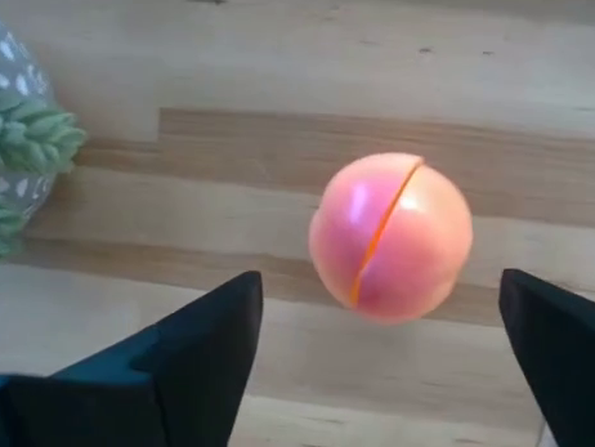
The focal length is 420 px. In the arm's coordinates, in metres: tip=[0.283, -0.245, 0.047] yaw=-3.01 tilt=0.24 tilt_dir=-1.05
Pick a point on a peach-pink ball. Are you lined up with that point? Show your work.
Peach-pink ball: at (392, 223)
Where the gripper would land: (385, 272)
Error right in the image ≈ 0.001 m
Error up in the image ≈ 0.015 m
Image right, in the arm's axes = (cos(yaw), sin(yaw)) = (cos(-3.01), sin(-3.01)) = (-0.991, -0.131)
Image up, in the arm's axes = (-sin(yaw), cos(yaw)) = (0.131, -0.991)
Move = error right * image right + error up * image up = 0.001 * (-0.991, -0.131) + 0.015 * (0.131, -0.991) = (0.001, -0.015) m
New position = tip + move = (0.283, -0.245) + (0.001, -0.015) = (0.284, -0.260) m
Length of the move = sqrt(0.001^2 + (-0.015)^2) = 0.015 m
Lined up (within 0.02 m)? 0.015 < 0.02, so yes
